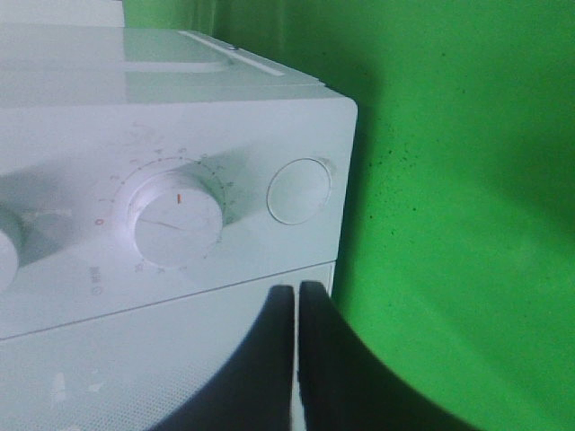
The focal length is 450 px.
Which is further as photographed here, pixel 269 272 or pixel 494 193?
pixel 269 272

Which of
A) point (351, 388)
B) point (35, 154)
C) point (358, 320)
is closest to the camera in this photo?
point (351, 388)

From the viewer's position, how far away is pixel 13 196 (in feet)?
0.54

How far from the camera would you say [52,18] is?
74.3 cm

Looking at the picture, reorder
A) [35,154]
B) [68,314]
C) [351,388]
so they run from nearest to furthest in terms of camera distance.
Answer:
[351,388] < [35,154] < [68,314]

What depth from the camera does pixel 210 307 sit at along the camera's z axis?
22.4cm

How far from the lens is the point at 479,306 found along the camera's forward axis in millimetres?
181

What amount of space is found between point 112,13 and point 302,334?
0.82m

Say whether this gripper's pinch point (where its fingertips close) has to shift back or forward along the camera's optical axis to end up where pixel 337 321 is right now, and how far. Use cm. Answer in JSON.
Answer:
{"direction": "back", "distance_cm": 2.4}

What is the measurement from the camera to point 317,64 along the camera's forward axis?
0.27m

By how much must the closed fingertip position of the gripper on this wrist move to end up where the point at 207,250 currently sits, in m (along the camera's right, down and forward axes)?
(-0.034, -0.010, 0.069)

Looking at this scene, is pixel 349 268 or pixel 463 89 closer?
pixel 463 89

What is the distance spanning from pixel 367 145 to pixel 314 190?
0.04 meters

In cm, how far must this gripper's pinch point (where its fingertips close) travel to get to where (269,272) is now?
10.9

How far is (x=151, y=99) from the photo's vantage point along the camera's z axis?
17.7 centimetres

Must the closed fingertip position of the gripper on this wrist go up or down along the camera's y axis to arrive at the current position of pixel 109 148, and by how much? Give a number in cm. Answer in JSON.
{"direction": "up", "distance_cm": 5.0}

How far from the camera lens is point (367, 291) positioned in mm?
246

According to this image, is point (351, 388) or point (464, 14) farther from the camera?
point (464, 14)

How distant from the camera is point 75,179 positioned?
0.559 ft

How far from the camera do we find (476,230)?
179mm

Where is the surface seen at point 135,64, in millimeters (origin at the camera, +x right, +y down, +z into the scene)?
(-79, -70, 233)

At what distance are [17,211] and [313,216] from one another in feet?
0.41

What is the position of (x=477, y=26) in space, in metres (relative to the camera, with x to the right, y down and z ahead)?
(0.073, -0.067, 0.175)

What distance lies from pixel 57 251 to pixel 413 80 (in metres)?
0.17

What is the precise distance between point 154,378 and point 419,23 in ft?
0.70

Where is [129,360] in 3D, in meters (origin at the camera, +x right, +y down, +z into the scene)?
(-0.077, 0.079, 0.220)

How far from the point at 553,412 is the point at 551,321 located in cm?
3.3
